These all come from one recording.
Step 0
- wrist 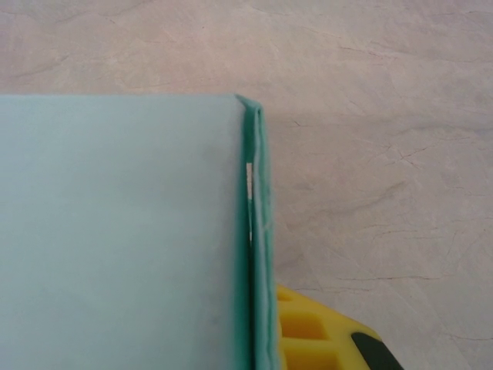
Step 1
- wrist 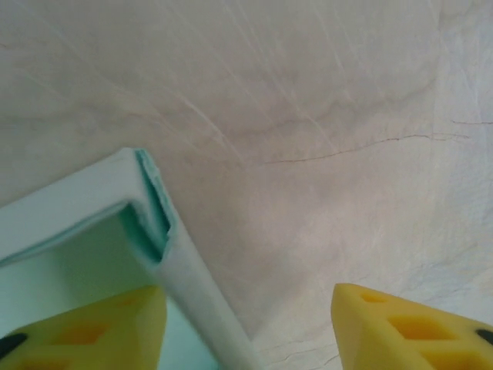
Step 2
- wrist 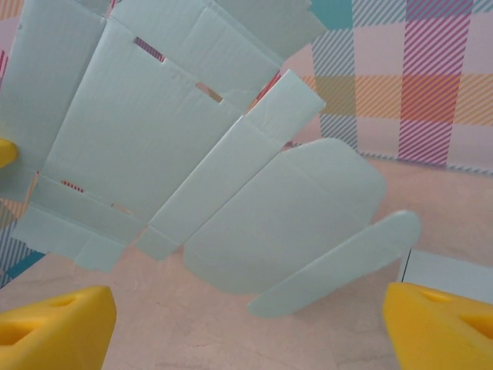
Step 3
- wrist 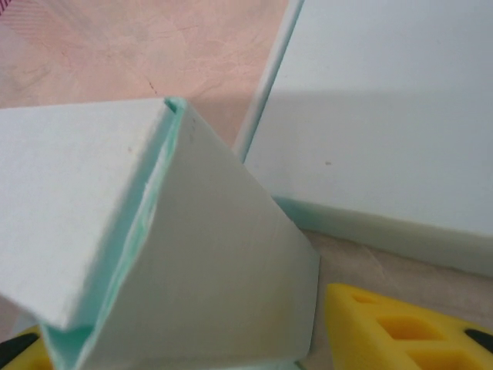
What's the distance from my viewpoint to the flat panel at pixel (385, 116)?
9.7cm
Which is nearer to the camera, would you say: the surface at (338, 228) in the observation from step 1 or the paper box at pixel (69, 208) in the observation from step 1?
the paper box at pixel (69, 208) in the observation from step 1
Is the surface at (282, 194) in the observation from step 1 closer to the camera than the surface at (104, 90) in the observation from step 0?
yes
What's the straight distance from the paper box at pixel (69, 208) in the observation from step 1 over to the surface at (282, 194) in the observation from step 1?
6.5cm
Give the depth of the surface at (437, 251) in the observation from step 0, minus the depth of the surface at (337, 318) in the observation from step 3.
11.9cm
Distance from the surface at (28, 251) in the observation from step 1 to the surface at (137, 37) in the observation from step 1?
5.7cm
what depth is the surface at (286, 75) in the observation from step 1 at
8.9cm
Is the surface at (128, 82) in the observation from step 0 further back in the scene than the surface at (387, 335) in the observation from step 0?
yes
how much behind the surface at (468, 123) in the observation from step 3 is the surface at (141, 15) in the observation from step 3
21.1cm
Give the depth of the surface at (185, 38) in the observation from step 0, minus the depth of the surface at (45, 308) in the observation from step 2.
24.8cm
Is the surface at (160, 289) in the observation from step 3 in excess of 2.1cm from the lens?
yes
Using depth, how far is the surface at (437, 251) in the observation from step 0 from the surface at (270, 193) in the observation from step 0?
11.8cm
